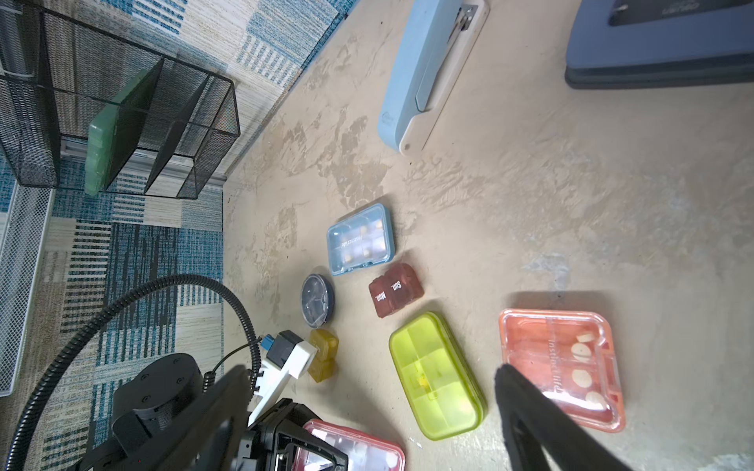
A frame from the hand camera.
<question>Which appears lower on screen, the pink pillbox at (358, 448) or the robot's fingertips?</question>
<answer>In the image, the pink pillbox at (358, 448) appears lower than the robot's fingertips.</answer>
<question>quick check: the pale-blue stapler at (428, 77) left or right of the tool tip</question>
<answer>Right, as far as I can tell.</answer>
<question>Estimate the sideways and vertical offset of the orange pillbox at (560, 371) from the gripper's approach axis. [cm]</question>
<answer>The sideways and vertical offset from the gripper's axis to the orange pillbox at (560, 371) is 13.4cm right and 8.0cm down.</answer>
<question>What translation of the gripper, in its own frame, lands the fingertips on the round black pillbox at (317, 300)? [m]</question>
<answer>In the end effector's own frame, reaching the round black pillbox at (317, 300) takes a move of 0.085m left, 0.172m down and 0.247m forward.</answer>
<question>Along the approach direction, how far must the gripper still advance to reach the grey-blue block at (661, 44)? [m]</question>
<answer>Approx. 0.124m.</answer>
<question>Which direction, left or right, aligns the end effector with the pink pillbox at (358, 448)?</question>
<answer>Left, no doubt.</answer>
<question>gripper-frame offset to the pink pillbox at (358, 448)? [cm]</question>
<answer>Measured from the fingertips in gripper coordinates, the pink pillbox at (358, 448) lies 1.7cm left, 24.9cm down and 10.3cm forward.</answer>
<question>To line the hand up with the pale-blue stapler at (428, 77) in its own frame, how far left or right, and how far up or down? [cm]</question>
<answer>To center the pale-blue stapler at (428, 77) on the tool axis, the gripper moves 5.3cm right and 9.9cm up.</answer>
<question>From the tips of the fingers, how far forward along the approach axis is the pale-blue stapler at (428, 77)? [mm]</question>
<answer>Close to 238mm.</answer>
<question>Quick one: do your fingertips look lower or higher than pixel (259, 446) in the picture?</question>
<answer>In the picture, the fingertips appear higher than pixel (259, 446).</answer>
